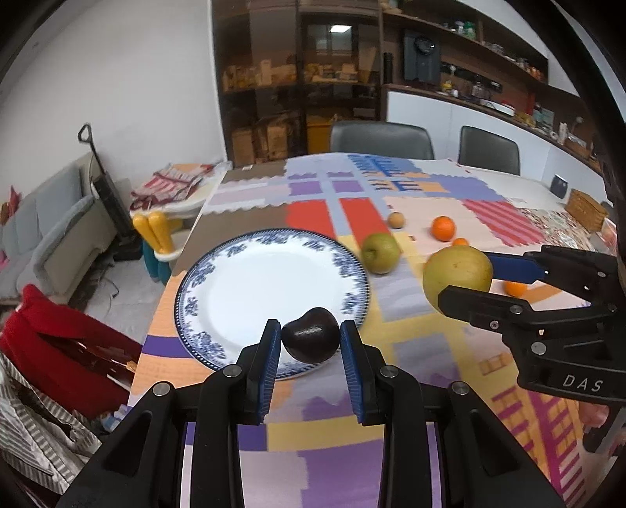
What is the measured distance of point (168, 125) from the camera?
117.1 cm

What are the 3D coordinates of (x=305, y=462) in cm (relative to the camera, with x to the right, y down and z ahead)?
(-0.4, 14.8, 13.6)

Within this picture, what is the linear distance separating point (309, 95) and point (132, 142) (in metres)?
1.25

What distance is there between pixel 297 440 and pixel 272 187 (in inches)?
18.10

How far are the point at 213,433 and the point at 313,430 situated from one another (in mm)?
139

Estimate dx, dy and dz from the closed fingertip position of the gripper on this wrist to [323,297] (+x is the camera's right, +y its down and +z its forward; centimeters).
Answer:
(1.4, -0.2, 12.2)

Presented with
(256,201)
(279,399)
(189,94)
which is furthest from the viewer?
(189,94)

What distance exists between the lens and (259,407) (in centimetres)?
6.8

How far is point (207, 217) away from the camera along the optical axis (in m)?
0.41

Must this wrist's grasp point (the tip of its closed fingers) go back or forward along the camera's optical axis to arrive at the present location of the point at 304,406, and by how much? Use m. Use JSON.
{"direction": "forward", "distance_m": 0.042}

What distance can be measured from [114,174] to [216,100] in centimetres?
110.1

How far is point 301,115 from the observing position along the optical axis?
1.04 meters

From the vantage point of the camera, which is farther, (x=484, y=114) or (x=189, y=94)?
(x=189, y=94)

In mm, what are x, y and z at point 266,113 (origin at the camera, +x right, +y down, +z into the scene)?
(-246, -856, 1145)

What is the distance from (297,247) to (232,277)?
0.09 m

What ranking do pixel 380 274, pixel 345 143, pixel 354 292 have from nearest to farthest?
pixel 354 292 < pixel 380 274 < pixel 345 143

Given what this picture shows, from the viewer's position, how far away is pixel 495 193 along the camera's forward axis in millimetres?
487

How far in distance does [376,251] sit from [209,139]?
4.931 ft

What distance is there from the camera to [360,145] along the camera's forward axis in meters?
0.66

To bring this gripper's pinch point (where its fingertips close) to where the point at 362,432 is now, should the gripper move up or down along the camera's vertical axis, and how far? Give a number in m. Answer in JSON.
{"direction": "down", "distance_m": 0.096}

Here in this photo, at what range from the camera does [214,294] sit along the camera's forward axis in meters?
0.26

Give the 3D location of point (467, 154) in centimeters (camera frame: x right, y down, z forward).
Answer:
(65.4, -46.6, 76.7)

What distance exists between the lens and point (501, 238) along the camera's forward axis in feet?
1.10

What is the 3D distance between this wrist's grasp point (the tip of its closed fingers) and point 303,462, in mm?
113

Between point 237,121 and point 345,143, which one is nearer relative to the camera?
point 345,143

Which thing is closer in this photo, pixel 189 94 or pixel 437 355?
pixel 437 355

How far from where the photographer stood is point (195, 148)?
1326 millimetres
